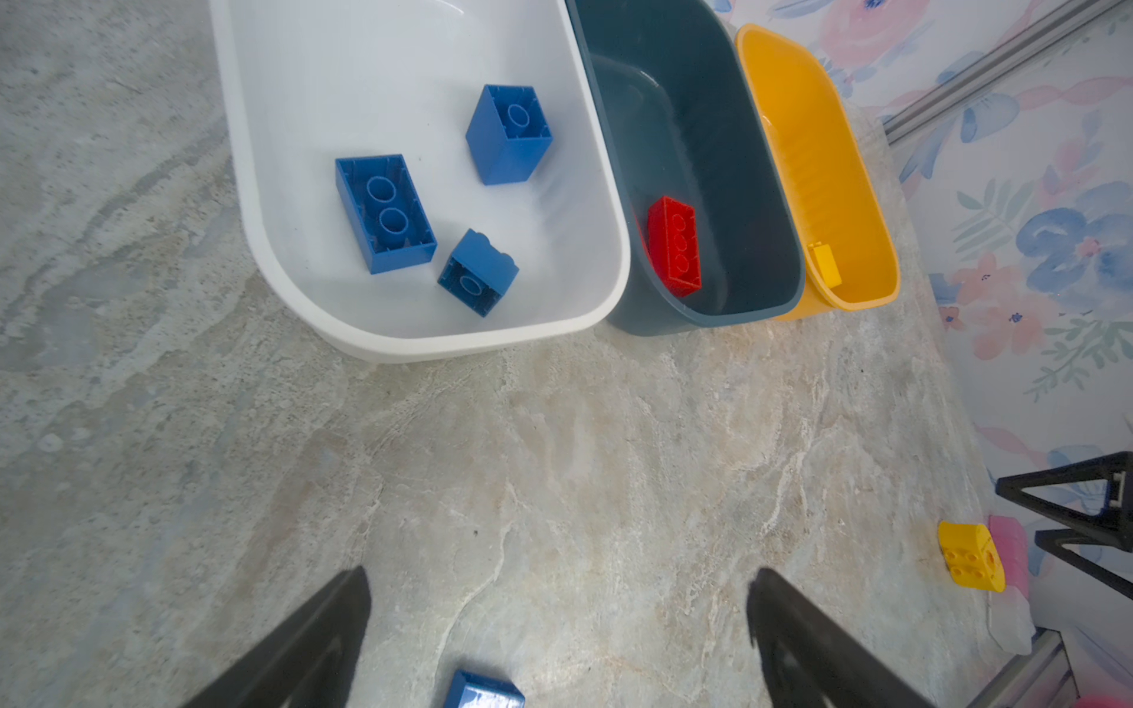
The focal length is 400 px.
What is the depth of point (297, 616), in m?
0.076
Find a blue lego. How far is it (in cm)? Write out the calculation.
Pixel: (509, 134)
Edges: (469, 145), (544, 119)
Span in the image = sqrt((544 - 469)^2 + (145 - 119)^2) = 79 px
Actual span: about 4.7 cm
Depth = focal length * actual span / span in the image = 400 * 4.7 / 79 = 23.8 cm
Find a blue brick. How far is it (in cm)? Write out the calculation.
Pixel: (478, 276)
Edges: (452, 252), (505, 292)
Span in the image = sqrt((505 - 452)^2 + (292 - 252)^2) = 66 px
Actual span: about 3.2 cm
Depth = focal length * actual span / span in the image = 400 * 3.2 / 66 = 19.4 cm
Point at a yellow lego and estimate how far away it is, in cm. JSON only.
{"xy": [973, 561], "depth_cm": 40.4}
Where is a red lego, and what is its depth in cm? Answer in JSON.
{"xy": [674, 249], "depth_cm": 29.2}
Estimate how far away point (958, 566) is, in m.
0.417
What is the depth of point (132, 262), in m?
0.163
